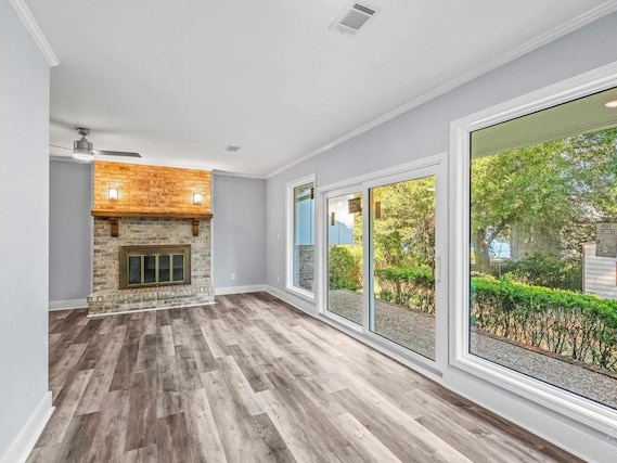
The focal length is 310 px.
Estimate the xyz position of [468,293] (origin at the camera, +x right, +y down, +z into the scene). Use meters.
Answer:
(1.36, 0.52, 2.60)

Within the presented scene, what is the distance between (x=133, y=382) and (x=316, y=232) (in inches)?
114

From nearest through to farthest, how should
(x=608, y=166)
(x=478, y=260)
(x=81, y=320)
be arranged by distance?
(x=608, y=166) < (x=478, y=260) < (x=81, y=320)

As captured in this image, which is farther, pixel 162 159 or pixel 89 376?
pixel 162 159

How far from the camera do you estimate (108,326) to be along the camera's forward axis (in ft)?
15.0

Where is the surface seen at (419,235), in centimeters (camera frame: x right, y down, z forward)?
(114, 4, 318)

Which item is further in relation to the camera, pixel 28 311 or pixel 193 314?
pixel 193 314

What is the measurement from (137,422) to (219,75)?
2.68 m

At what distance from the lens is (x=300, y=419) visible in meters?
2.25

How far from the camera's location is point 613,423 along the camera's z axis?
5.55 feet

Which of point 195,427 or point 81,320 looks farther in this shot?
point 81,320

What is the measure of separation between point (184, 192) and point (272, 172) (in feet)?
5.79

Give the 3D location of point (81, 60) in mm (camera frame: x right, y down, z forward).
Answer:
(-1695, -1286, 2425)

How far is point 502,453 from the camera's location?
1843mm

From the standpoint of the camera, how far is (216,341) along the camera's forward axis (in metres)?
3.90

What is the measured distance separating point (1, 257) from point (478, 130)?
3246 millimetres

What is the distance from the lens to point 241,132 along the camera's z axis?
161 inches

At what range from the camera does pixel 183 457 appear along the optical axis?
1.89 meters

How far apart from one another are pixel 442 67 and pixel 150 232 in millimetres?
5498

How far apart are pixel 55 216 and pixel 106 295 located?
1.62 meters

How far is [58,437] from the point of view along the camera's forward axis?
2088 millimetres

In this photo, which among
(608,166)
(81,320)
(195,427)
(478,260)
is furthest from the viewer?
(81,320)

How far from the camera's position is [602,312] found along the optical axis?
6.08 feet
